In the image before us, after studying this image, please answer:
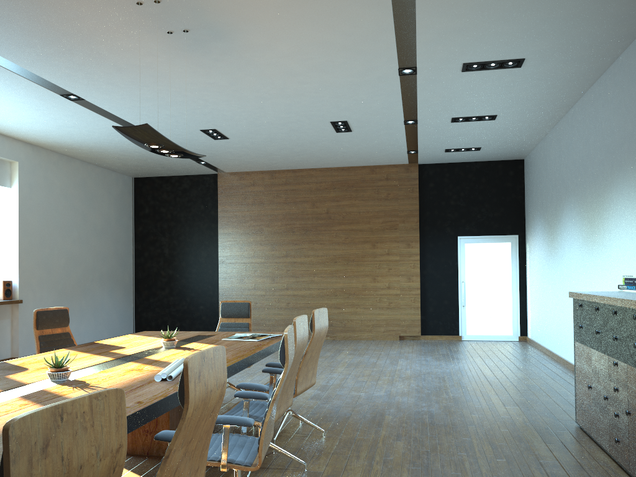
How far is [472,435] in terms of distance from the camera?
15.8ft

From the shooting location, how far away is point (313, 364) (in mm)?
5002

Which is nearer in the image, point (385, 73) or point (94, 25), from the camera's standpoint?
point (94, 25)

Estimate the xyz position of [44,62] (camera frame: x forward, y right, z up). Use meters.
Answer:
(5.86, -2.91, 2.15)

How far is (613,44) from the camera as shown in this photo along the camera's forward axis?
5.57 meters

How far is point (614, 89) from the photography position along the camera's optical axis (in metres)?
6.05

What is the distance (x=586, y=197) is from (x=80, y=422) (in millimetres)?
7129

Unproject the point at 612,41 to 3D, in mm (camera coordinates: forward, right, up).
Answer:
(5493, 2936, 2223)

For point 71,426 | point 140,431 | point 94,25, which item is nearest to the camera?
point 71,426

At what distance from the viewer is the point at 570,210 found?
7.88 m

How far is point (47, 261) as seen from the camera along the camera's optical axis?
9.85 m

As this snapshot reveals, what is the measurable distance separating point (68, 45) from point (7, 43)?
1.89 ft

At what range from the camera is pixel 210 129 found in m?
8.64

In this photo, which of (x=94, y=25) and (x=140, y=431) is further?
(x=94, y=25)

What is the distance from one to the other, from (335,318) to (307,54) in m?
6.97

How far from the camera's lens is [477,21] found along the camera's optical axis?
16.5 ft

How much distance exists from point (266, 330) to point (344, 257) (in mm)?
2340

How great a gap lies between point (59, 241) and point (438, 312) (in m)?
7.56

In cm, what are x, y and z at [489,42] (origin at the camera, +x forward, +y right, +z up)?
(549, 171, 221)

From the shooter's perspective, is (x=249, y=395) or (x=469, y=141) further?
(x=469, y=141)

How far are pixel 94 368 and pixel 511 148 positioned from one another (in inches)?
343

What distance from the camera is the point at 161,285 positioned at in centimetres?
1266

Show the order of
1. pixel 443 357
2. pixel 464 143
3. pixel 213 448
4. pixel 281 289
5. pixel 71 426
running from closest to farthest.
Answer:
pixel 71 426
pixel 213 448
pixel 443 357
pixel 464 143
pixel 281 289
